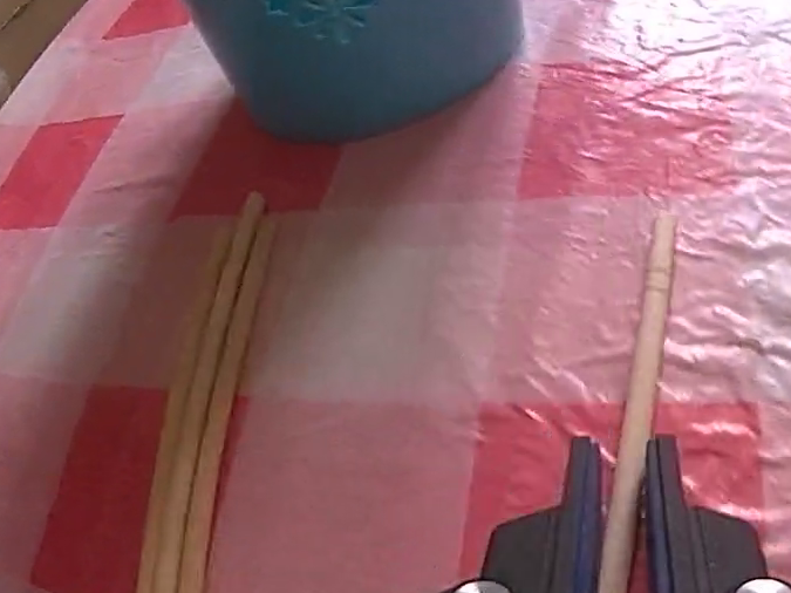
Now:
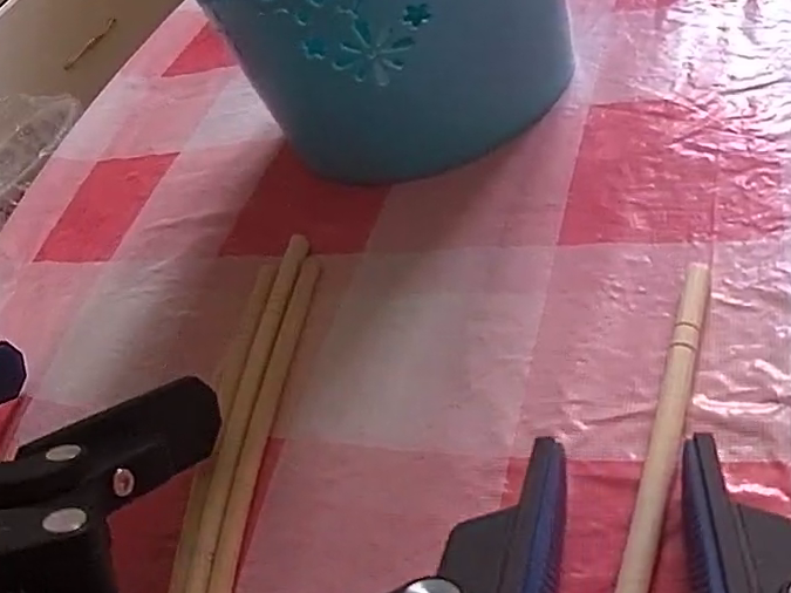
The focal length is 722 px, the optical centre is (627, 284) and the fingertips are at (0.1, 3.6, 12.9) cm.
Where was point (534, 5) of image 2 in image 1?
out of view
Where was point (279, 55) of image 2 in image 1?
[239, 12]
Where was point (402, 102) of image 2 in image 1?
[360, 60]
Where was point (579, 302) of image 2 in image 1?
[542, 254]
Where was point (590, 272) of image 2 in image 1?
[550, 225]
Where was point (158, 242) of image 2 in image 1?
[107, 205]
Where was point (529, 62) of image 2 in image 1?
[486, 22]
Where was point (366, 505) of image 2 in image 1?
[338, 460]
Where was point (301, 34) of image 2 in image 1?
out of view
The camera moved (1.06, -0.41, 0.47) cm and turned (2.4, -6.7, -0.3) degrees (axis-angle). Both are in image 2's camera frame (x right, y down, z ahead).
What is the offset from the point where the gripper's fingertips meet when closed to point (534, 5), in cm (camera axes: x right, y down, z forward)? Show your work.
In image 1: out of view, so can't triangulate
Estimated depth ≈ 18.9 cm
Right of the camera ≈ -2.6 cm
Down from the camera ≈ -7.8 cm
Offset = (right, down, depth) − fingertips = (-2.6, -7.8, 18.9) − (0.1, 3.6, 12.9) = (-2.7, -11.4, 6.0) cm
Between the fingers? no
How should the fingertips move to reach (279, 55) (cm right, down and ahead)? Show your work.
In image 1: (239, 12)
Lens distortion: too large to triangulate
Estimated depth ≈ 16.7 cm
Right of the camera ≈ -9.2 cm
Down from the camera ≈ -6.0 cm
Offset = (right, down, depth) − fingertips = (-9.2, -6.0, 16.7) − (0.1, 3.6, 12.9) = (-9.3, -9.6, 3.8) cm
Between the fingers? no
